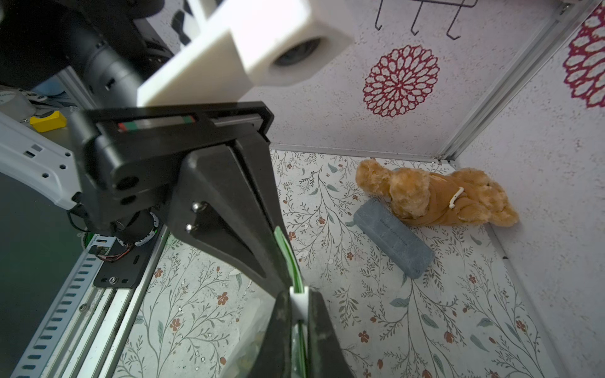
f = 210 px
**Question:** From the brown teddy bear at x=431, y=198, in which camera directions and by how much does the grey block at x=398, y=242 lie? Left/right, up/down, forward/back please. Use cm.
**Answer:** 5.3 cm to the left, then 8.3 cm down, then 2.4 cm forward

**Question:** Is the grey block at x=398, y=242 too wide for the fingers, given they open to 10 cm?
**Answer:** nope

